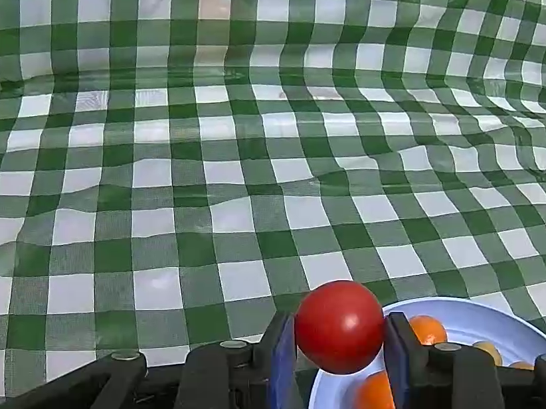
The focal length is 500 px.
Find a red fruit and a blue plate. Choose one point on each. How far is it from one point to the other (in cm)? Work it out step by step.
Red fruit: at (340, 325), depth: about 14.3 cm
Blue plate: at (461, 315), depth: about 34.2 cm
Difference in the image plane: about 9.7 cm
Depth difference = 34.2 - 14.3 = 19.9 cm
Straight-line distance = sqrt(difference in the image plane^2 + depth difference^2) = sqrt(9.7^2 + 19.9^2) = 22.1 cm
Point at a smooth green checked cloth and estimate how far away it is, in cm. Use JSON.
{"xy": [289, 60], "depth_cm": 53.5}
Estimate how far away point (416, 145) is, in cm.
50.7
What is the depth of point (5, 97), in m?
0.422
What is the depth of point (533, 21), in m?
0.604
